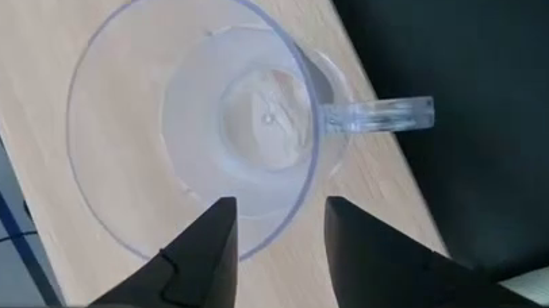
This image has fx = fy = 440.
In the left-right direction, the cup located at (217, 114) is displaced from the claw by 0.022 m to the left.
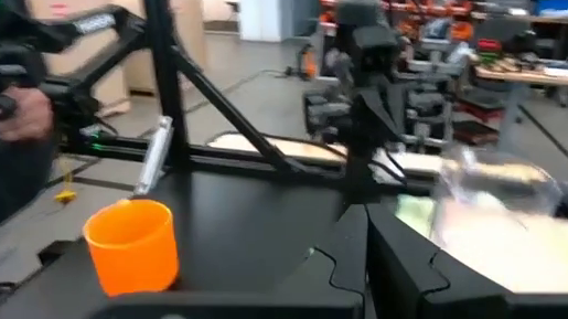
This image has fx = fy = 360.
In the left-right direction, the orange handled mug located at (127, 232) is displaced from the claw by 0.258 m to the left.
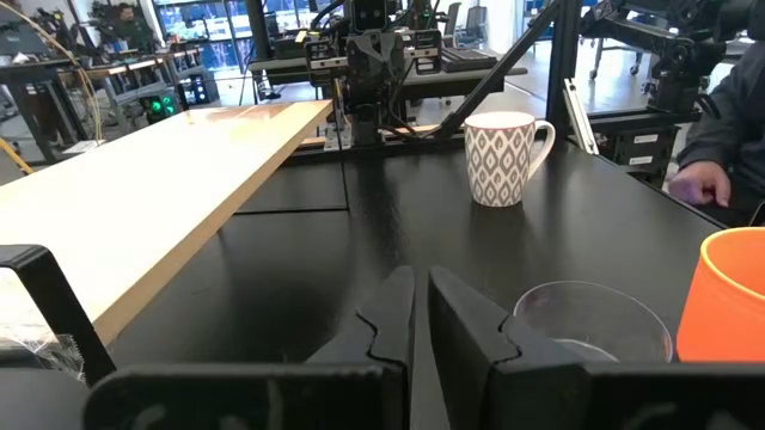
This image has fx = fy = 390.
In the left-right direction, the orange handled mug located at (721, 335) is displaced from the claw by 0.176 m to the right.
